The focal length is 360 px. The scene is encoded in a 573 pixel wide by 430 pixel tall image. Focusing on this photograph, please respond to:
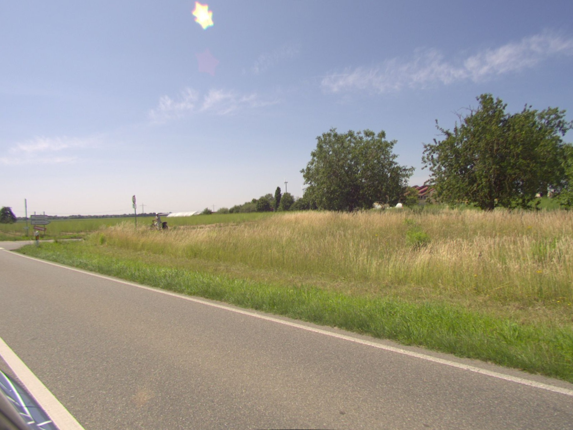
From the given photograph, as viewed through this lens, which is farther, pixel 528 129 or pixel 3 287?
pixel 528 129

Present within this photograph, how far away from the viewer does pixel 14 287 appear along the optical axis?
335 inches

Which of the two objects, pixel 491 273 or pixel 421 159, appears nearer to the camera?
pixel 491 273

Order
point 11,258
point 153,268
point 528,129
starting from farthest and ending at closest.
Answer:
point 528,129 > point 11,258 > point 153,268

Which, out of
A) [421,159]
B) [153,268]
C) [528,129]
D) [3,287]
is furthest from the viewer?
[421,159]

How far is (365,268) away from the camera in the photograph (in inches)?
368

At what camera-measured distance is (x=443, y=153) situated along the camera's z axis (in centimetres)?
2294

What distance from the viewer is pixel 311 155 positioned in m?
35.5

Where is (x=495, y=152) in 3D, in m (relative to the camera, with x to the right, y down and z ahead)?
(12.53, -3.63, 20.92)

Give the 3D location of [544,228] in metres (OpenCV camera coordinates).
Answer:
(8.99, 0.45, 12.15)

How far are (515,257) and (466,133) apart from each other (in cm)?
1691

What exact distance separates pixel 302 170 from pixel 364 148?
729cm

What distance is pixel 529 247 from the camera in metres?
10.2

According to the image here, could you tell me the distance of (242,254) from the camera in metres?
12.5

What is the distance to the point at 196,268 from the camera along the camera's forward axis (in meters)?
11.5

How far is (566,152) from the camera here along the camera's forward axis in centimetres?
1775

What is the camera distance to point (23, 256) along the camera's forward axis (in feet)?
57.1

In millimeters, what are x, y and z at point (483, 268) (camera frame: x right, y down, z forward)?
(4254, 1111, 7557)

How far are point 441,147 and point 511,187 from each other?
16.2 ft

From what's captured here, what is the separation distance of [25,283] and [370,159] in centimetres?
2508

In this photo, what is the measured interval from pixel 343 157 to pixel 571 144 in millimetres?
15792

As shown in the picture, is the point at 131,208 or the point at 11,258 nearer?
the point at 11,258

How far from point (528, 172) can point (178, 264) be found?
19.3 m
